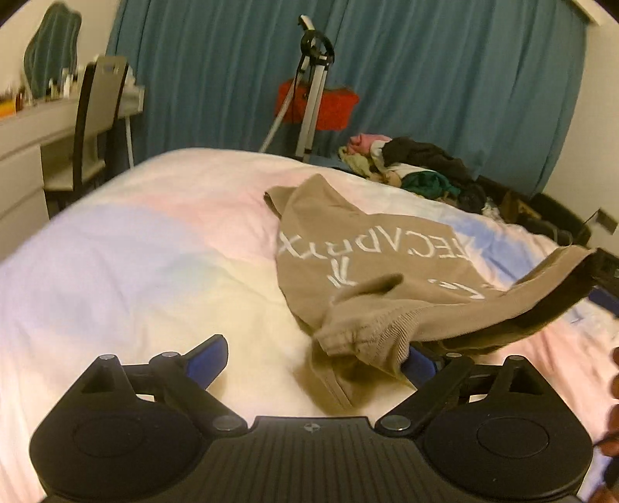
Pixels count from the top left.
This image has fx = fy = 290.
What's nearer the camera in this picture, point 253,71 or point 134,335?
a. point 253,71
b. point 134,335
b
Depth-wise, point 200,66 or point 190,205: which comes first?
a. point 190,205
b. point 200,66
a
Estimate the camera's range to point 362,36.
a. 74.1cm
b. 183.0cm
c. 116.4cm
c
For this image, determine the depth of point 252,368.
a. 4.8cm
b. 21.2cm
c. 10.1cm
b
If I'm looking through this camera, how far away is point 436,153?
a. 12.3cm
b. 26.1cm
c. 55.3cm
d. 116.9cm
d
